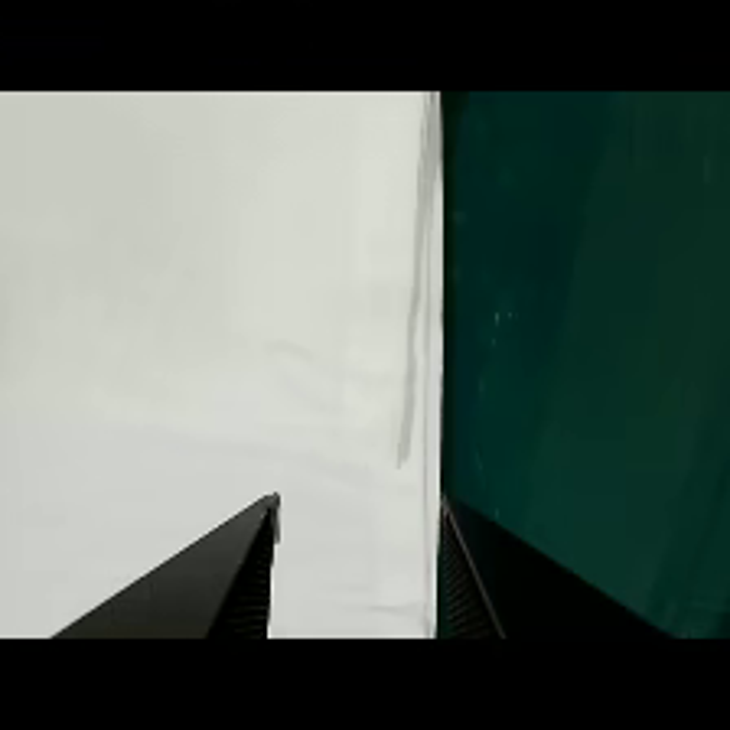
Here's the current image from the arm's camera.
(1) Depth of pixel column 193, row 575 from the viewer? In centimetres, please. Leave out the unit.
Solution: 12.3
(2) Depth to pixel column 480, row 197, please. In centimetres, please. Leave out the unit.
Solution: 24.7
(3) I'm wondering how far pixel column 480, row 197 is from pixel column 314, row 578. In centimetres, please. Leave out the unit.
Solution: 17.1
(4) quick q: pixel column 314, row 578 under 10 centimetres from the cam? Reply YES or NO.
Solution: NO
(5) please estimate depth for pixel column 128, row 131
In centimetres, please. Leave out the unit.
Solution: 26.0
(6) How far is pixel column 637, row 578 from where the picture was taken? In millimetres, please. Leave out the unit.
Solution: 291
